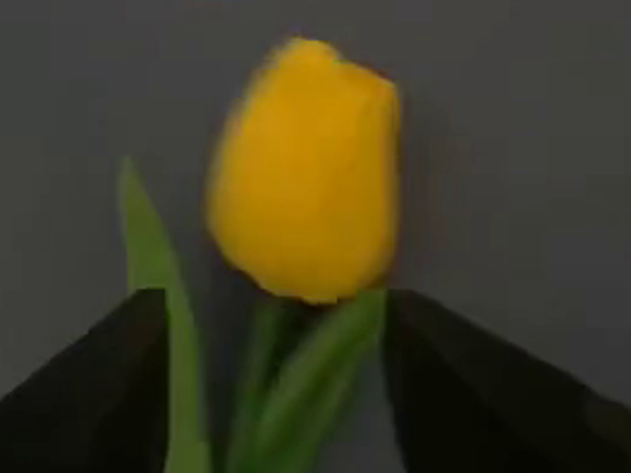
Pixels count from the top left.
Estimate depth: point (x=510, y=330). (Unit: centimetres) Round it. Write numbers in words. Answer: sixteen centimetres
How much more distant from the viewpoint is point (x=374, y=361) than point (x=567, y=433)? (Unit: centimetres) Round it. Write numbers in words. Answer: nine centimetres
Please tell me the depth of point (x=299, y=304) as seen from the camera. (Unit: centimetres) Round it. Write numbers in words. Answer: sixteen centimetres
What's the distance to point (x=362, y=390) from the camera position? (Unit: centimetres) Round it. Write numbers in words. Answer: sixteen centimetres
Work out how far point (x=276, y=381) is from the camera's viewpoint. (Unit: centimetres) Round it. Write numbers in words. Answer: sixteen centimetres
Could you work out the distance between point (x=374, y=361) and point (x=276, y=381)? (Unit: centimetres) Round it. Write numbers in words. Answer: two centimetres
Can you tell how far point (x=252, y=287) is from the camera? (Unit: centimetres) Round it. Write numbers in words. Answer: seventeen centimetres
